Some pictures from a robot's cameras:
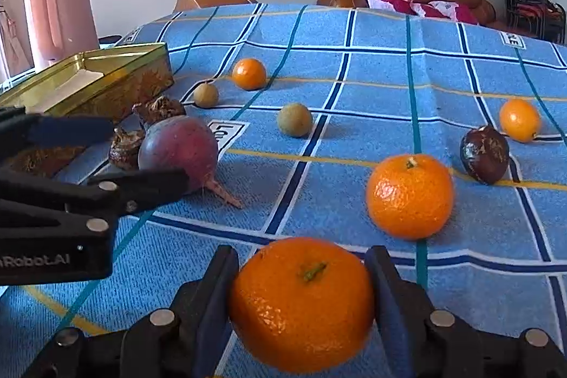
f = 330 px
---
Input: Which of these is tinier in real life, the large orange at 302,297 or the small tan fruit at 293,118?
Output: the small tan fruit
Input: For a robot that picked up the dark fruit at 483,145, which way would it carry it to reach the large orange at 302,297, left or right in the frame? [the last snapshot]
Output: left
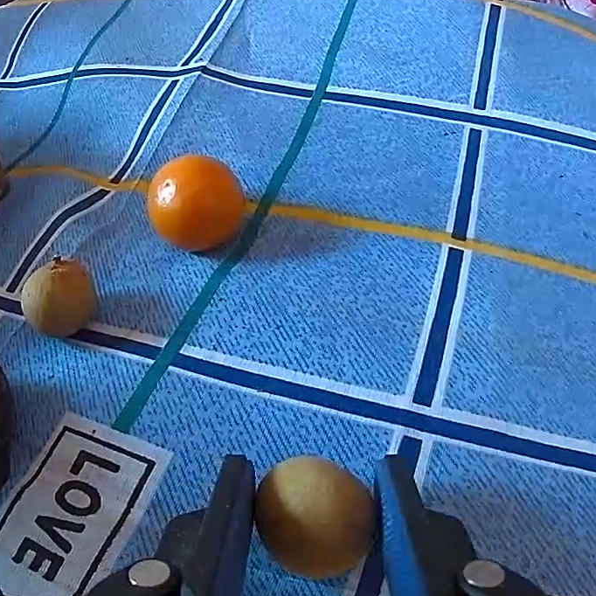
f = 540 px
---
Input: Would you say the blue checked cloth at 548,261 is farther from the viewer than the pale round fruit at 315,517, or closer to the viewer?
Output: farther
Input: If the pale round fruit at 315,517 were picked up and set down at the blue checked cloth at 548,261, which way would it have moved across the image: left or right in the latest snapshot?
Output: right
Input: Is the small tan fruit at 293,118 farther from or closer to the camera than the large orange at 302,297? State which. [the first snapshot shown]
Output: farther
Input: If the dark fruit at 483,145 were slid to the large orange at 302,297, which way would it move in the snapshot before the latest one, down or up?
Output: down
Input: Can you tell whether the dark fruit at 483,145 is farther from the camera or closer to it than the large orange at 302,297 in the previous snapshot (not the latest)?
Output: farther
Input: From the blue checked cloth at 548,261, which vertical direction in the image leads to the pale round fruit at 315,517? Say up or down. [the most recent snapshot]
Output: down
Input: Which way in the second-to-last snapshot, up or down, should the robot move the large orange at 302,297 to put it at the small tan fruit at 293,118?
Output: up
